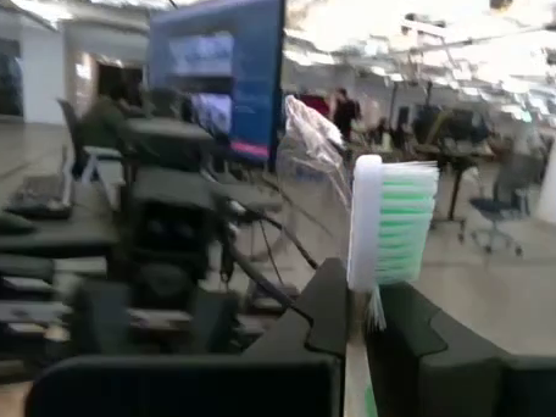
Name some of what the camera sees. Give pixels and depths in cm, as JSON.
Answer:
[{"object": "green-and-white toothbrush", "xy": [389, 224], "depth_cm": 8.4}]

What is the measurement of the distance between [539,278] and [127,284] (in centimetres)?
415.7

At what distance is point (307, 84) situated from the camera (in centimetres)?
555.0

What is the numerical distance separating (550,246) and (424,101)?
2.482 m

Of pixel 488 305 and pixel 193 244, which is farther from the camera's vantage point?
pixel 488 305

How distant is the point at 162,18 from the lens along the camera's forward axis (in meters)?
1.234

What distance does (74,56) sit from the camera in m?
5.055

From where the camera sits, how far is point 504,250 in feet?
13.592

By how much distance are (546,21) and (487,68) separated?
0.865 meters

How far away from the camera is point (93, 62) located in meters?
5.065

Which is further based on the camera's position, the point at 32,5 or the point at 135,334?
the point at 32,5

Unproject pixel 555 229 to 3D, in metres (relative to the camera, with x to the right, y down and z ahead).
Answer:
(3.778, 0.292, 5.036)

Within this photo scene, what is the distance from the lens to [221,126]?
42.58 inches

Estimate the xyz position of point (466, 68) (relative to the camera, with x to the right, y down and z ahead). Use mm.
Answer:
(2576, -1907, 5169)

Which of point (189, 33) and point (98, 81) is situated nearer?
point (189, 33)

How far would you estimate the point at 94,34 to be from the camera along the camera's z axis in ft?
16.338

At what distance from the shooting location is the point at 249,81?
0.965 m

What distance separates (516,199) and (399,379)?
4.791 metres
